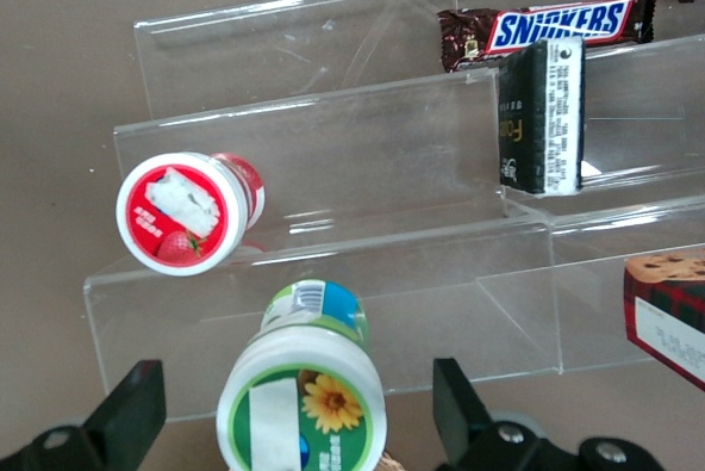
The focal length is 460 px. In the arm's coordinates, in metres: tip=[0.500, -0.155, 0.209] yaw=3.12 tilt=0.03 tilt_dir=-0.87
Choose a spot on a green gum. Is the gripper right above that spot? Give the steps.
Green gum: at (303, 420)
Where the gripper would land: (300, 363)
Offset right in the picture ≈ 0.001 m
Offset up in the picture ≈ -0.011 m
Picture right, in the arm's axes = (cos(yaw), sin(yaw)) = (cos(3.12), sin(3.12)) = (-1.000, 0.022)
Picture up, in the arm's axes = (-sin(yaw), cos(yaw)) = (-0.022, -1.000)
Move = offset right · picture right + offset up · picture up = 0.001 · (-1.000, 0.022) + (-0.011) · (-0.022, -1.000) = (-0.001, 0.011) m
Target = tip + move = (0.500, -0.155) + (-0.001, 0.011) = (0.499, -0.144) m
Length of the move = √((-0.001)² + 0.011²) = 0.011 m
Lined up (within 0.02 m)? 0.011 < 0.02, so yes
